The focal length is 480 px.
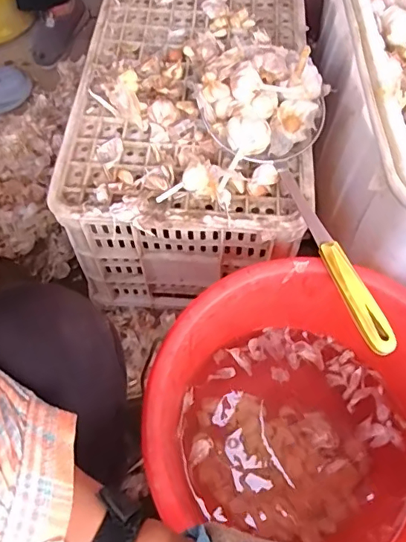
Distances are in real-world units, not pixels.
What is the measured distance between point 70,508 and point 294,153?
50.2 centimetres

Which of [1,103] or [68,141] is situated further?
[1,103]

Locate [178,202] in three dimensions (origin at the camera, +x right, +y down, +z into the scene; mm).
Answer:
(-31, -90, 622)

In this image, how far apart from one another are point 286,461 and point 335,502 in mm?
78

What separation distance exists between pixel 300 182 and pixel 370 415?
0.315 metres

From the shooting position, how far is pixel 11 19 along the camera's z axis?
1.140m

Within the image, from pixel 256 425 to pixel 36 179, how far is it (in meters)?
0.604

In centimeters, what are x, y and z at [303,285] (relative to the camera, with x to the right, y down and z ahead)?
(12.1, 1.7, 58.9)

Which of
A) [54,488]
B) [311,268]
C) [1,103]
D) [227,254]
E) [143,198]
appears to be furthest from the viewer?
[1,103]

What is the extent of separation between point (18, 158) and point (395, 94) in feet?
2.262

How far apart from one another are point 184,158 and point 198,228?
100 mm

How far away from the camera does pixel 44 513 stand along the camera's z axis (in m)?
0.275

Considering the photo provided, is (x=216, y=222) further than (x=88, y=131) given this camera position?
No

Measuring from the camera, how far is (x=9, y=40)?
116.9cm

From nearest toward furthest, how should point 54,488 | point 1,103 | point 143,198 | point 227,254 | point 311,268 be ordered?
point 54,488 → point 311,268 → point 143,198 → point 227,254 → point 1,103

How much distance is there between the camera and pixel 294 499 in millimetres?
664

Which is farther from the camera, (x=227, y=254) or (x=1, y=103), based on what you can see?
(x=1, y=103)

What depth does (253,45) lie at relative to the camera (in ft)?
2.103

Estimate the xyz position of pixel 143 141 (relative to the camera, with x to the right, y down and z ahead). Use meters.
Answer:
(-0.085, -0.184, 0.676)

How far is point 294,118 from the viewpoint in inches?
24.25

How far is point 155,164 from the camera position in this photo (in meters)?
0.652

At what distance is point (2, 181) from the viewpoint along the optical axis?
3.022 feet

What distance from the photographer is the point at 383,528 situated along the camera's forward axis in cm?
56.8
